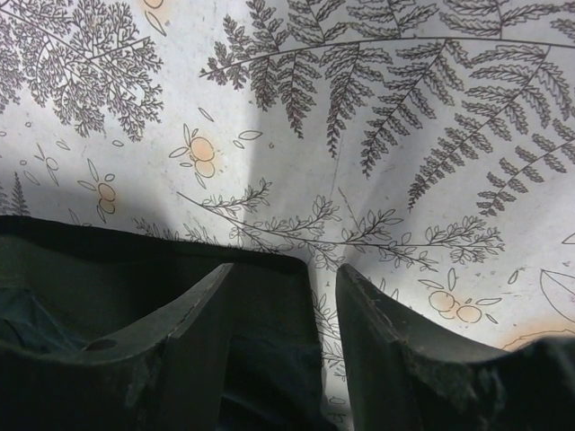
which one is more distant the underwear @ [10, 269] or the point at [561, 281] The underwear @ [10, 269]
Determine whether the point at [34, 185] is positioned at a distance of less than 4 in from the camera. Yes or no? No
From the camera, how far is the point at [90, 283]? Roughly 7.1 in
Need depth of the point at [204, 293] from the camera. Roughly 4.2 in
